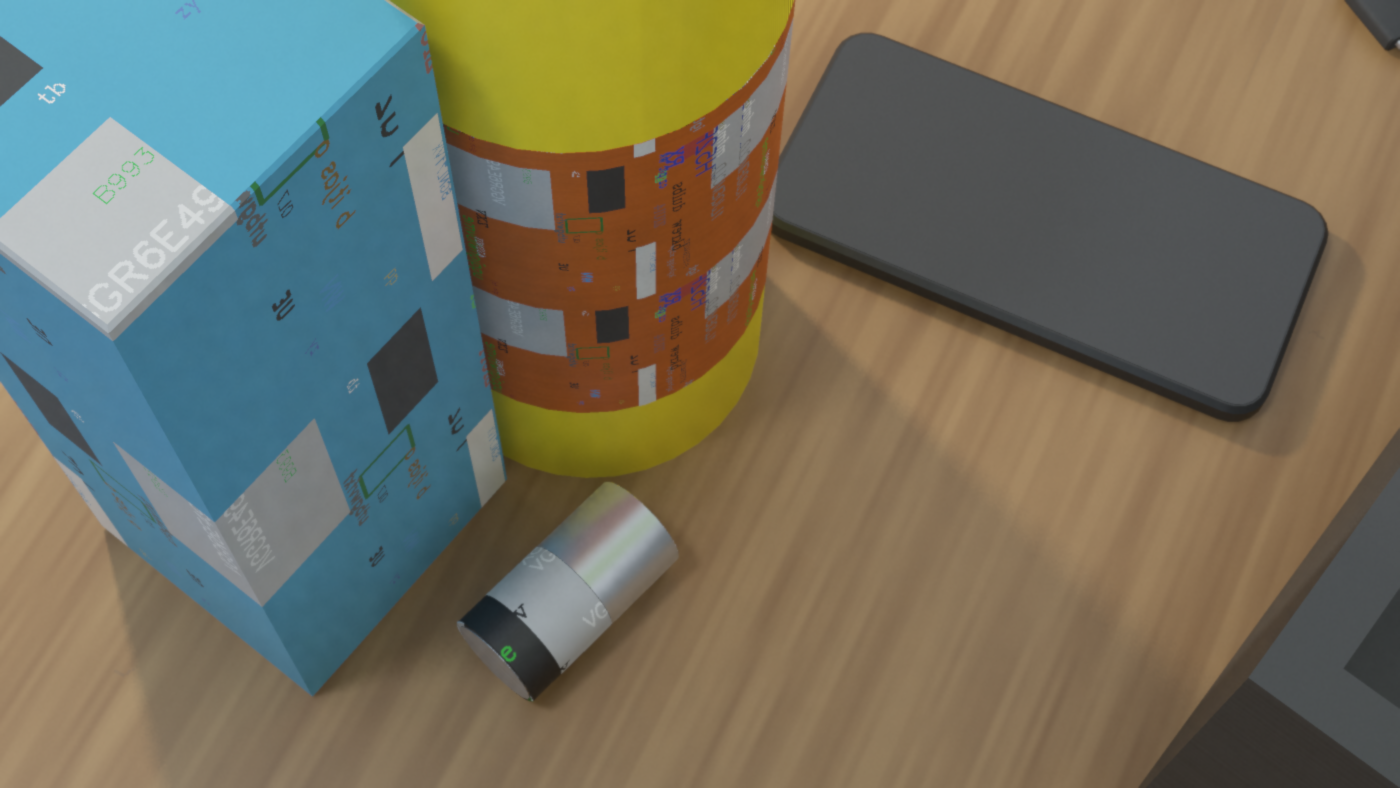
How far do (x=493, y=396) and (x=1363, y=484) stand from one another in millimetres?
210

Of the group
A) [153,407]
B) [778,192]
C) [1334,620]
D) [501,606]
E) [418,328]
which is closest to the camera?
[153,407]

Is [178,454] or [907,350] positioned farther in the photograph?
[907,350]

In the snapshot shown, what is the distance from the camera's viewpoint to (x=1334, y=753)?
35.7cm

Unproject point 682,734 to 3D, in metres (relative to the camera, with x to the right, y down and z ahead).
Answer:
(-0.004, 0.082, 0.474)

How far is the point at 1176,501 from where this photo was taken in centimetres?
50.2

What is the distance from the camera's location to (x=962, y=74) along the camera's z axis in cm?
54.5

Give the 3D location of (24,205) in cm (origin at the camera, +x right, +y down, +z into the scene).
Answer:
(-10.5, -2.9, 30.7)

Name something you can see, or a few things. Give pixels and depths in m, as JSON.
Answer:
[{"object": "box", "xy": [245, 301], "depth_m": 0.329}]

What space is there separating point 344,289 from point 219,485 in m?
0.04

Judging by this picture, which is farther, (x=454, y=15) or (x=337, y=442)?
(x=337, y=442)

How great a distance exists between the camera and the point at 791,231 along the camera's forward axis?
0.53m

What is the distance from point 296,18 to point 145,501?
5.13 inches

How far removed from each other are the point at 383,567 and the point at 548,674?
46mm

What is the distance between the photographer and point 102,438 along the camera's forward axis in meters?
0.38

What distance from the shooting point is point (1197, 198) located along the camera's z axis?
1.738 feet

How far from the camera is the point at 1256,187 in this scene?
1.744 ft

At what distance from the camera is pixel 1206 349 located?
511 mm
